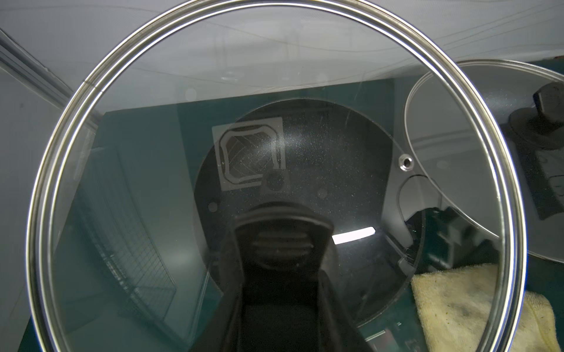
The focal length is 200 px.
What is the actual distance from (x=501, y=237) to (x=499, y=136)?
6.0 centimetres

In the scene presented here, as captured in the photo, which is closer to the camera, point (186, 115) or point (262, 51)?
point (262, 51)

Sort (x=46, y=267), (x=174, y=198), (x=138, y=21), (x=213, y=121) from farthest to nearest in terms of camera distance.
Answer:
(x=213, y=121)
(x=174, y=198)
(x=138, y=21)
(x=46, y=267)

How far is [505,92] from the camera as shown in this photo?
12.98 inches

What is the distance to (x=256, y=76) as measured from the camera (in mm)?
418

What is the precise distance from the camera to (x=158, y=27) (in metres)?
0.118

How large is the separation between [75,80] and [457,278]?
2.369 ft

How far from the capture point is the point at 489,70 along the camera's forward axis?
329mm

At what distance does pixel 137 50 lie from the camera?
12.1 centimetres

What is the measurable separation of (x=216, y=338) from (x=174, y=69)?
0.449 metres

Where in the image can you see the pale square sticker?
[249,157]

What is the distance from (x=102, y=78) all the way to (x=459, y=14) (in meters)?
0.555

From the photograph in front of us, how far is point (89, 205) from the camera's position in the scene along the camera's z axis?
0.403 metres

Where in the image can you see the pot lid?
(122,213)

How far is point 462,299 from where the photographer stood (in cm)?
26.6

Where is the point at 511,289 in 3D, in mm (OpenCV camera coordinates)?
(138, 66, 116)

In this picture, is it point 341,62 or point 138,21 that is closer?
point 138,21

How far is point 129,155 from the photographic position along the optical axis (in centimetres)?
43.1

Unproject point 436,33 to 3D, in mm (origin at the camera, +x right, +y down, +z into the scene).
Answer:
(311, -256, 388)
